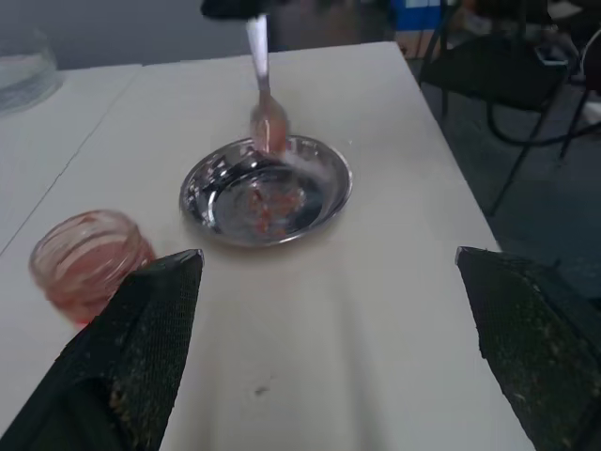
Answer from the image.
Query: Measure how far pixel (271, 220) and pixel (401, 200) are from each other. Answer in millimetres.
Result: 112 millimetres
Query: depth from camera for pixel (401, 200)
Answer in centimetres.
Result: 31.7 centimetres
